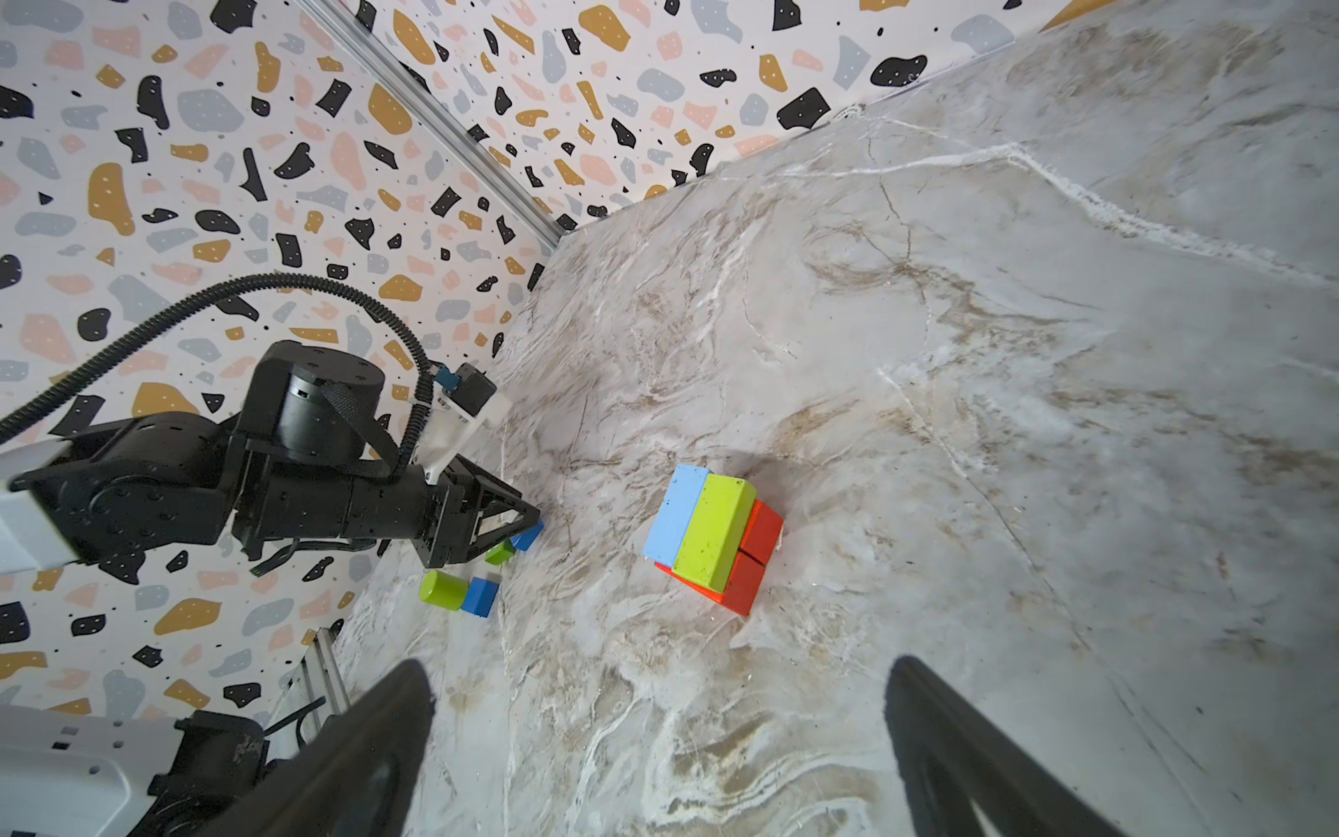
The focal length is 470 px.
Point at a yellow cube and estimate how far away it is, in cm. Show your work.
Position in the image: (704, 562)
Opposite edges: (690, 521), (741, 540)
Size in pixels = √((741 − 690)² + (540 − 521)²) = 54 px
Physical size ≈ 3.2 cm
Distance from the camera = focal length × physical size / size in pixels = 470 × 3.2 / 54 = 27.9 cm
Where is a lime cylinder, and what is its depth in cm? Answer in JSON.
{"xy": [443, 591], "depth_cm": 46.8}
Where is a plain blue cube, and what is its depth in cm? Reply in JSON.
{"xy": [690, 478], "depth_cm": 30.0}
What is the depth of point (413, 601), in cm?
56.0
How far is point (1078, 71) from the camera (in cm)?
31.4
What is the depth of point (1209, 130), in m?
0.244
